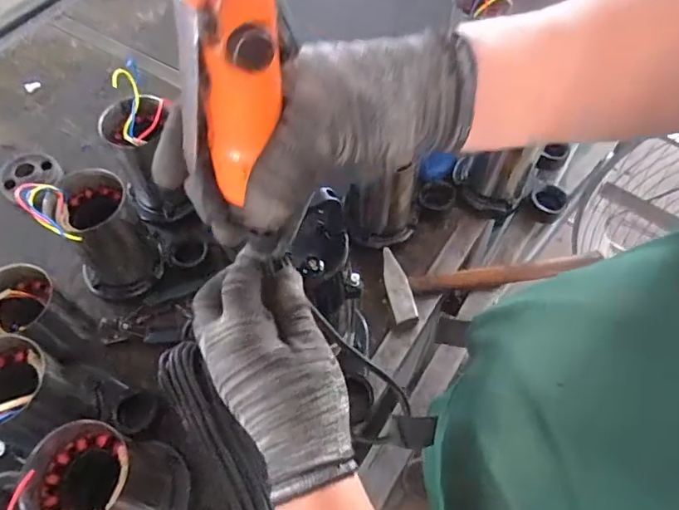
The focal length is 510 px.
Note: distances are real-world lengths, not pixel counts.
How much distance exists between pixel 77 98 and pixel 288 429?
878mm

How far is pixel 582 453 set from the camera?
0.26m

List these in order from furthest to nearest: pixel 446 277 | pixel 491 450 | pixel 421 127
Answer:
pixel 446 277 → pixel 491 450 → pixel 421 127

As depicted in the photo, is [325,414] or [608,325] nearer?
[608,325]

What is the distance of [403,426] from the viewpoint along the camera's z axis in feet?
1.45

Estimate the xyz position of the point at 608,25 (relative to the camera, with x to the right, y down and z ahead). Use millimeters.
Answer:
(165, -140, 315)

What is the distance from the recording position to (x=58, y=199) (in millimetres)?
617

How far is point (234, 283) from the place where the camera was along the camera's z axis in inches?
13.67

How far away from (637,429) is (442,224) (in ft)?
1.77

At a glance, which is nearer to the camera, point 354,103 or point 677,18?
point 354,103

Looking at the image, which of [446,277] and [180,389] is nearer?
[180,389]

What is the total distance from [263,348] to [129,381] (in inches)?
16.86

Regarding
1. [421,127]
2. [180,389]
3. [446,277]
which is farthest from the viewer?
[446,277]

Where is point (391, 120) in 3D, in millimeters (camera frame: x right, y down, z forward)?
(26, -69, 263)

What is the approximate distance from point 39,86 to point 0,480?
0.68 metres

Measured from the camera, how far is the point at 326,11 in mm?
1206

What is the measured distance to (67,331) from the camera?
2.184 feet

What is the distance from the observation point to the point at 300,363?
0.33m

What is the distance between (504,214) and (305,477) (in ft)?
1.87

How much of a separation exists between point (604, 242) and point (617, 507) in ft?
2.83

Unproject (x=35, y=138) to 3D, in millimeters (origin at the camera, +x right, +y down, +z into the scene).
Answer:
(-517, -198, 875)

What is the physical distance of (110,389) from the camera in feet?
2.06

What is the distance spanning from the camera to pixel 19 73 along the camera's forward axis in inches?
38.80
